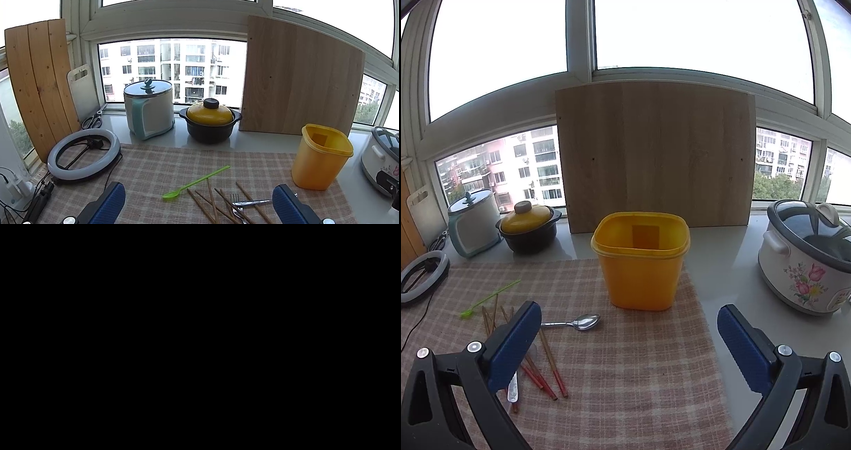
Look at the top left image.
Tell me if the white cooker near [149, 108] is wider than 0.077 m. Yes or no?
yes
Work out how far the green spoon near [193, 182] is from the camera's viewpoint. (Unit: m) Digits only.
0.391
